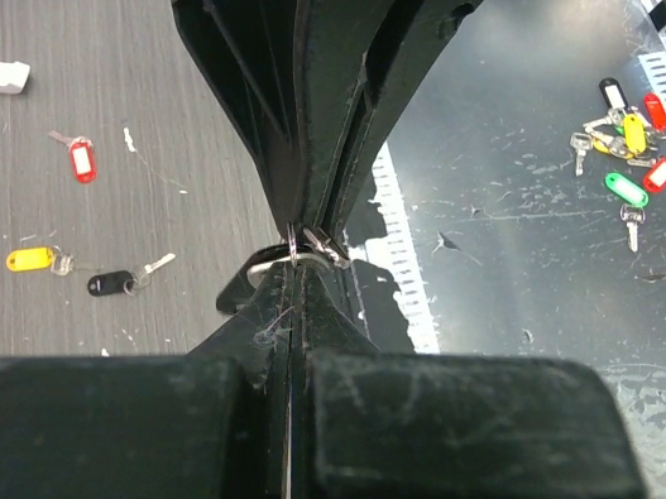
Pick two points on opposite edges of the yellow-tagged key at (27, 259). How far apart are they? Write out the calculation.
Real span: about 5.0 cm
Edge pixels: (6, 261), (53, 257)
Span in pixels = sqrt((53 - 6)^2 + (261 - 257)^2) = 47 px
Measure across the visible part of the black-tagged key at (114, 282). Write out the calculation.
Real span: about 4.9 cm
Edge pixels: (87, 288), (133, 279)
Span in pixels = sqrt((133 - 87)^2 + (288 - 279)^2) = 47 px
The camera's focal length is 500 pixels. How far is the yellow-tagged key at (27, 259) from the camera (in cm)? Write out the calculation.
Depth = focal length * real span / span in pixels = 500 * 5.0 / 47 = 53.2 cm
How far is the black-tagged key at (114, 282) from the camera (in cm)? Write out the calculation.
Depth = focal length * real span / span in pixels = 500 * 4.9 / 47 = 52.1 cm
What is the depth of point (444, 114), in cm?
57.7
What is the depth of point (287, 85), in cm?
12.5
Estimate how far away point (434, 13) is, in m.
0.097
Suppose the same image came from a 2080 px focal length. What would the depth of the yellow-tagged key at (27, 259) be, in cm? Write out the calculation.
Depth = focal length * real span / span in pixels = 2080 * 5.0 / 47 = 221.3 cm
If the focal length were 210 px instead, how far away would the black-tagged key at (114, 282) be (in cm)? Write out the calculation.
Depth = focal length * real span / span in pixels = 210 * 4.9 / 47 = 21.9 cm
